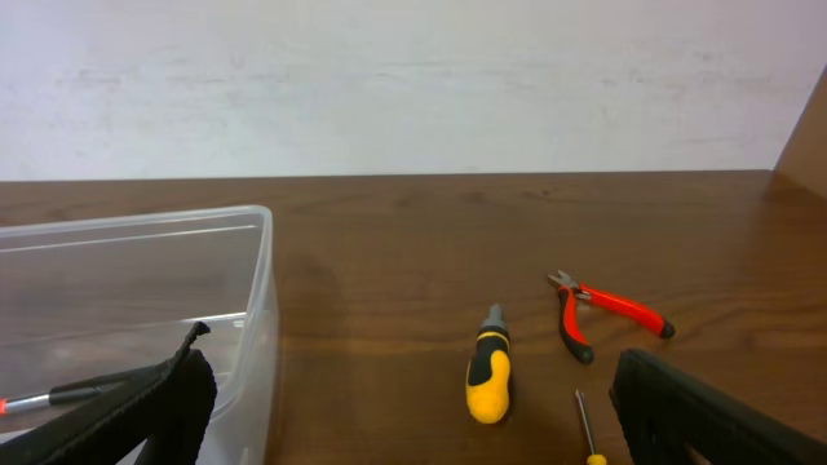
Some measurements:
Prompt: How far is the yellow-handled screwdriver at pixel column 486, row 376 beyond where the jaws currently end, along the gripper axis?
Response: 13.2 centimetres

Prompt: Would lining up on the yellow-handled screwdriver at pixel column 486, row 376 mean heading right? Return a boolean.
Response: True

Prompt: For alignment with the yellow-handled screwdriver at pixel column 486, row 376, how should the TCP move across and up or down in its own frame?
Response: Right: 4.8 centimetres / down: 12.4 centimetres

